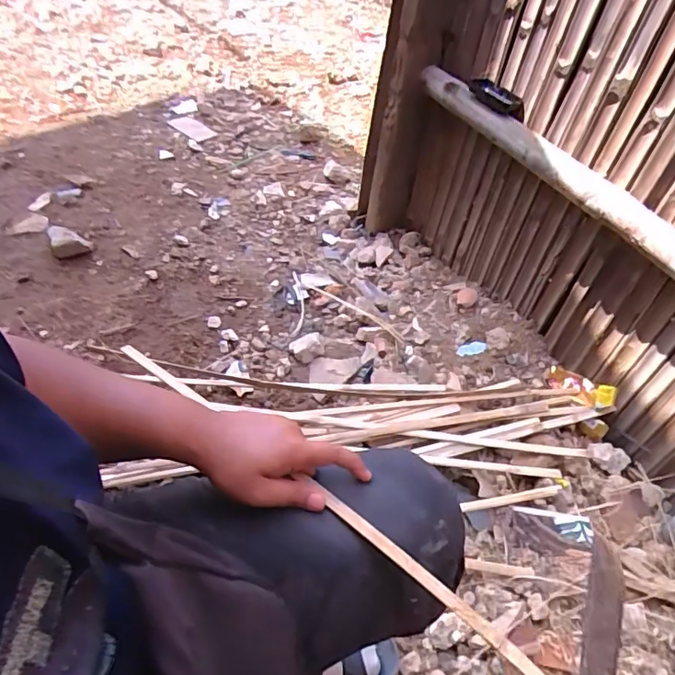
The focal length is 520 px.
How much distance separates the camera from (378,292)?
120.5 cm

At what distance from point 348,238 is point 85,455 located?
112.5 cm

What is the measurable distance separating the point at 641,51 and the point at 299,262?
81.7cm

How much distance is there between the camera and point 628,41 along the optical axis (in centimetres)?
78.0

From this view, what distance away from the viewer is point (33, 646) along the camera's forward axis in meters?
0.254

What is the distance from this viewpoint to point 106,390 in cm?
45.4

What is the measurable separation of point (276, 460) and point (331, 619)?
0.141 metres

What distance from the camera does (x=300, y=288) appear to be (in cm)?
124.6

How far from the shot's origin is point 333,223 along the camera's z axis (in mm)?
1427

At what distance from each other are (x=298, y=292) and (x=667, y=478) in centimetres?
83.0

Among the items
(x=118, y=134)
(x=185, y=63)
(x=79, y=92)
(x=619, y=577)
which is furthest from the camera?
(x=185, y=63)

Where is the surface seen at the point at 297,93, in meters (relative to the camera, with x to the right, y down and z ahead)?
(-0.152, -0.926, 1.959)

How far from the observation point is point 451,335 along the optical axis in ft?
3.615

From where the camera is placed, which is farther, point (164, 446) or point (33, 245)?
point (33, 245)

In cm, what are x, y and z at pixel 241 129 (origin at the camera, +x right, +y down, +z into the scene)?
(-33.4, -72.5, 179.6)

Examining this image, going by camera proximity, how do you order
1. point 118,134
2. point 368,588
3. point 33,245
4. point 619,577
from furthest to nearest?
point 118,134
point 33,245
point 368,588
point 619,577

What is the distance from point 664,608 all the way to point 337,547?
2.033 ft

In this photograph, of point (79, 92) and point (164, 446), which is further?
point (79, 92)

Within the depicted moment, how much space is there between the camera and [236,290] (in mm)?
1250

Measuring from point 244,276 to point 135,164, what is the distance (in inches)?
24.86

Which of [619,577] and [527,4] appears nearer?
[619,577]

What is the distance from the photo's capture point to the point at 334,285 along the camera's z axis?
1223 millimetres

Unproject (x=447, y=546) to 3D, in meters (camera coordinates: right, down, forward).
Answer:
(0.100, 0.191, 0.470)
